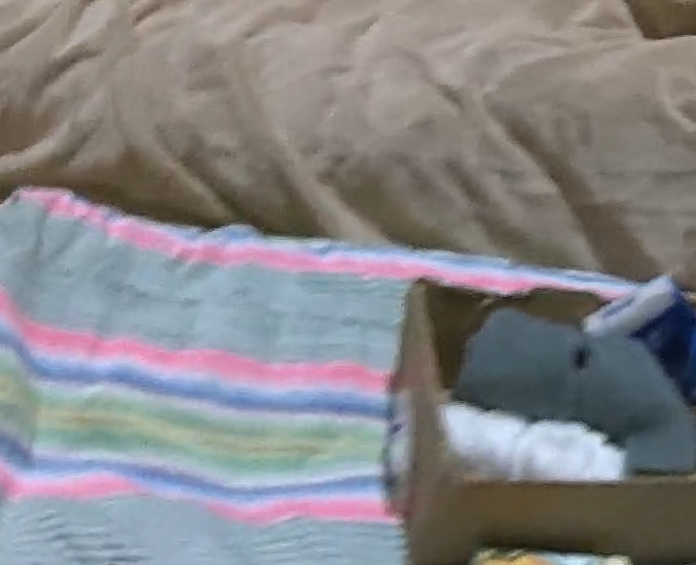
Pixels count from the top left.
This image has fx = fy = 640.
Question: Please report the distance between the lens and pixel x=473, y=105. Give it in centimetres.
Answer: 43.6

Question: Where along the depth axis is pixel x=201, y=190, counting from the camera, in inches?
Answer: 17.4

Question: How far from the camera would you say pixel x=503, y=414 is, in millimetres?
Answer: 259

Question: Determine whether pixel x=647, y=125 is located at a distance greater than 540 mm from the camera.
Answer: no

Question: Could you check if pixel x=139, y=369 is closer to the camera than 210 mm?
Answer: no

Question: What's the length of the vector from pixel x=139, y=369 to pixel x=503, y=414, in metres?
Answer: 0.180

